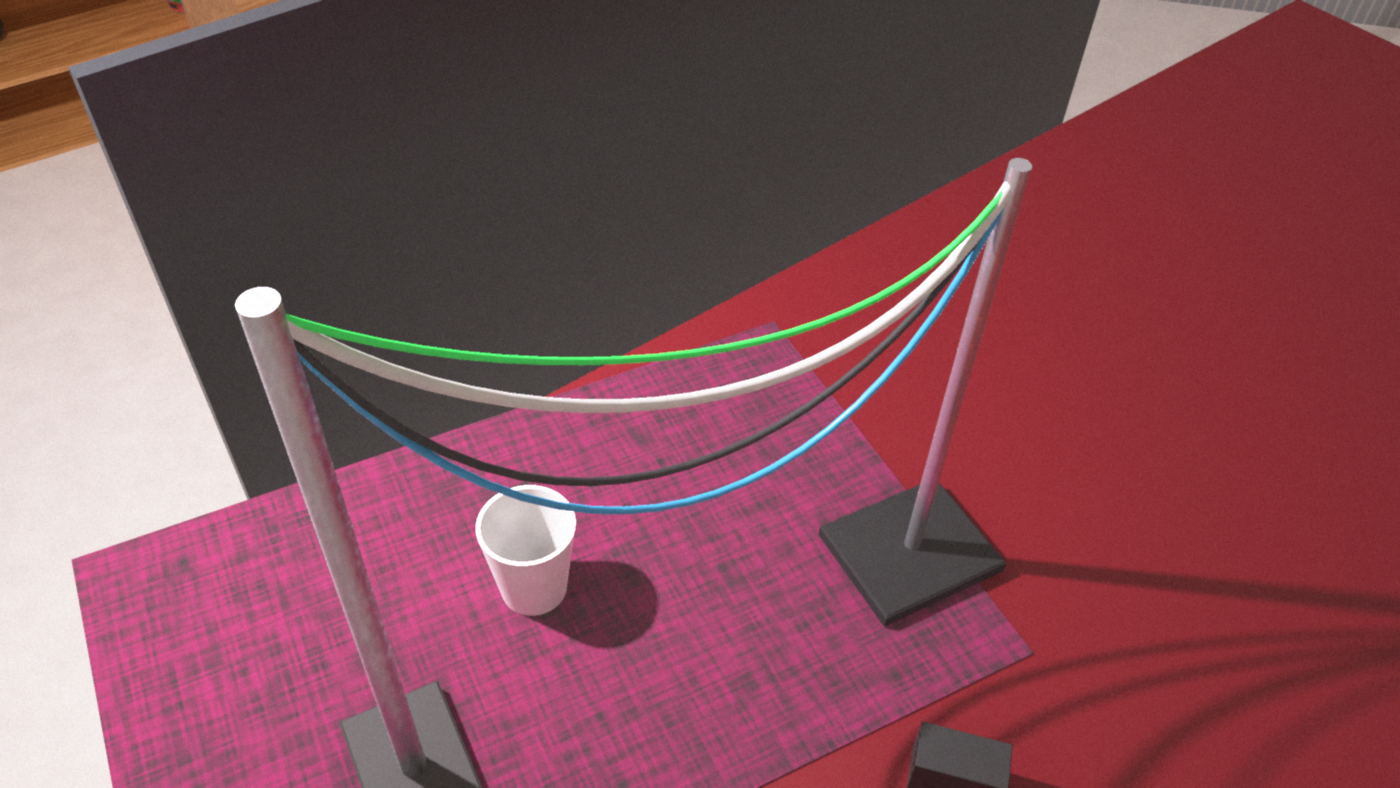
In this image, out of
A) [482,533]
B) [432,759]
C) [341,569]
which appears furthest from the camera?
[482,533]

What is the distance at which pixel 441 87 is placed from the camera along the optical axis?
1167 millimetres

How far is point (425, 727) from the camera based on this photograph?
32.74 inches

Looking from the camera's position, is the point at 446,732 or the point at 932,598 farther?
the point at 932,598

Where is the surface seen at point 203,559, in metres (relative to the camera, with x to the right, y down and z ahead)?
(-0.399, 0.133, 0.939)

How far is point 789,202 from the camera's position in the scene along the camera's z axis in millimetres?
1671

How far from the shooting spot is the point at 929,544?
0.954 m

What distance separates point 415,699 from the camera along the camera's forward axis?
84.6 centimetres

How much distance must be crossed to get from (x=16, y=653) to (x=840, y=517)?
1.301 m

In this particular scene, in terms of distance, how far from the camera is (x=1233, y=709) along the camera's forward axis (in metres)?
0.880

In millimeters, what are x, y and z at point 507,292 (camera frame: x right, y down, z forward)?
(-232, -122, 1409)

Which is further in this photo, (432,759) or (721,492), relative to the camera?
(432,759)

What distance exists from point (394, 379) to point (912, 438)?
60.4cm

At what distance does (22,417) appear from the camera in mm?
1950

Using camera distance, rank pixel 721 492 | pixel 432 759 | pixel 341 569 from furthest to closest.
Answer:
pixel 432 759 → pixel 721 492 → pixel 341 569

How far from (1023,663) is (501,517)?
1.368 ft

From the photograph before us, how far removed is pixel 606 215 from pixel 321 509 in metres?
0.904

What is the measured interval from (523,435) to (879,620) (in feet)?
1.149

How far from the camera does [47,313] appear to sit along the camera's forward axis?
2.117m

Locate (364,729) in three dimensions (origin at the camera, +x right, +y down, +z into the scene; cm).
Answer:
(-23.8, 23.8, 82.9)

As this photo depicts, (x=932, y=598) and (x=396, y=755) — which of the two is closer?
(x=396, y=755)

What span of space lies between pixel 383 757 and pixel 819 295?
609 mm

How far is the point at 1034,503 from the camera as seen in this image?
1007 millimetres
